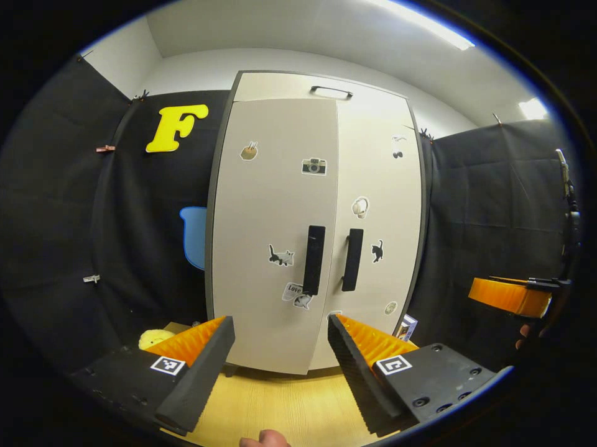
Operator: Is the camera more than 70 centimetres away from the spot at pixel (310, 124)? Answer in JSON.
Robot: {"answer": false}
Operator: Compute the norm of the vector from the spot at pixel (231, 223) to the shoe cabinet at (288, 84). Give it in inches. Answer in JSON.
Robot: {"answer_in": 18.0}
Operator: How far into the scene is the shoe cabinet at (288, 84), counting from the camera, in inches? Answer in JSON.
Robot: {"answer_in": 16.6}
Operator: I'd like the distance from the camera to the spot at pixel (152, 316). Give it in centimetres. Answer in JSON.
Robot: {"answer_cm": 70.5}
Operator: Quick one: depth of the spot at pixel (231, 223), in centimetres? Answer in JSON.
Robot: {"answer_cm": 35.9}
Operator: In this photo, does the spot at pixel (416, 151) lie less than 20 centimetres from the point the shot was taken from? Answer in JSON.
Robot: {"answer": false}
